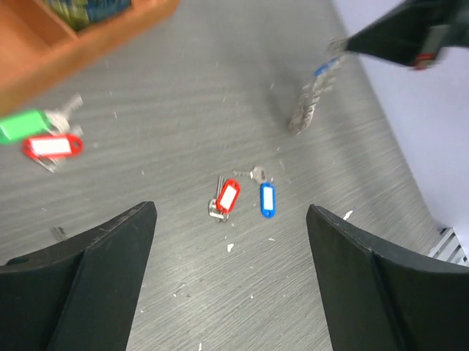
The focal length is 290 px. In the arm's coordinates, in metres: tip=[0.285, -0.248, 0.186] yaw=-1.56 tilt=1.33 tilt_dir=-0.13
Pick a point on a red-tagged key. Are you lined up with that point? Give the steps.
Red-tagged key: at (225, 202)
Going straight down, the gripper lands at: (139, 251)
Offset right in the image ~ 0.094 m
Offset up in the image ~ 0.066 m
Image right, in the arm's axes = (cos(yaw), sin(yaw)) = (cos(-1.56), sin(-1.56)) = (0.011, -1.000)
Image up, in the arm's axes = (-sin(yaw), cos(yaw)) = (1.000, 0.011)
Move = offset right * image right + offset up * image up = 0.094 * (0.011, -1.000) + 0.066 * (1.000, 0.011) = (0.067, -0.093) m
Target = tip + move = (0.285, -0.248) + (0.067, -0.093) = (0.352, -0.341) m
Distance to move = sqrt(0.067**2 + (-0.093)**2) = 0.115 m
Lined up (within 0.02 m)? 0.115 >= 0.02, so no
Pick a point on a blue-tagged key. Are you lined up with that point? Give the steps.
Blue-tagged key: at (267, 190)
Going straight down, the gripper lands at: (139, 251)
Offset right in the image ~ 0.158 m
Offset up in the image ~ 0.095 m
Image right, in the arm's axes = (cos(yaw), sin(yaw)) = (cos(-1.56), sin(-1.56)) = (0.011, -1.000)
Image up, in the arm's axes = (-sin(yaw), cos(yaw)) = (1.000, 0.011)
Move = offset right * image right + offset up * image up = 0.158 * (0.011, -1.000) + 0.095 * (1.000, 0.011) = (0.097, -0.157) m
Target = tip + move = (0.285, -0.248) + (0.097, -0.157) = (0.382, -0.405) m
Distance to move = sqrt(0.097**2 + (-0.157)**2) = 0.185 m
Lined up (within 0.02 m)? 0.185 >= 0.02, so no
